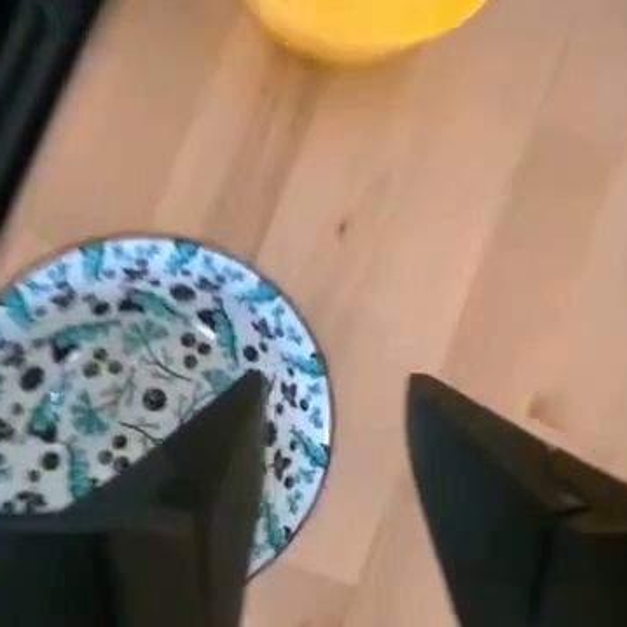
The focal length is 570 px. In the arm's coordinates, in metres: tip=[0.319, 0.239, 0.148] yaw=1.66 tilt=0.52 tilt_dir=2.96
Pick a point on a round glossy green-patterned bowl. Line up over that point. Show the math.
Round glossy green-patterned bowl: at (140, 411)
Where the gripper would land: (261, 394)
Offset right in the image ≈ -0.049 m
Offset up in the image ≈ -0.006 m
Image right, in the arm's axes = (cos(yaw), sin(yaw)) = (cos(1.66), sin(1.66)) = (-0.089, 0.996)
Image up, in the arm's axes = (-sin(yaw), cos(yaw)) = (-0.996, -0.089)
Move = offset right × image right + offset up × image up = -0.049 × (-0.089, 0.996) + (-0.006) × (-0.996, -0.089) = (0.010, -0.048) m
Target = tip + move = (0.319, 0.239) + (0.010, -0.048) = (0.329, 0.191) m
Length of the move = √(0.010² + (-0.048)²) = 0.049 m
Lined up to begin with (within 0.02 m)? 0.049 ≥ 0.02, so no
